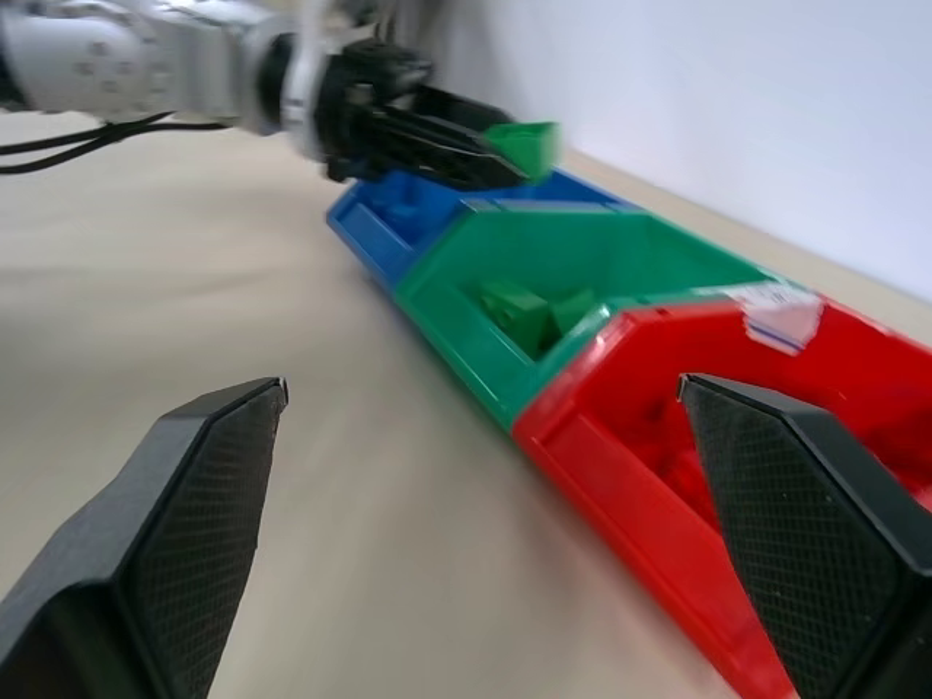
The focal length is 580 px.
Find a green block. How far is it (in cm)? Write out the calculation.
Pixel: (529, 144)
Edge pixels: (521, 124), (521, 171)
Size in the image = 171 - 124 = 47 px
True size: about 2.1 cm
Distance from the camera = focal length * true size / size in the image = 580 * 2.1 / 47 = 25.9 cm
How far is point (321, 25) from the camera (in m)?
0.27
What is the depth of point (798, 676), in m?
0.07
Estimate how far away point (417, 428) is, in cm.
26.1
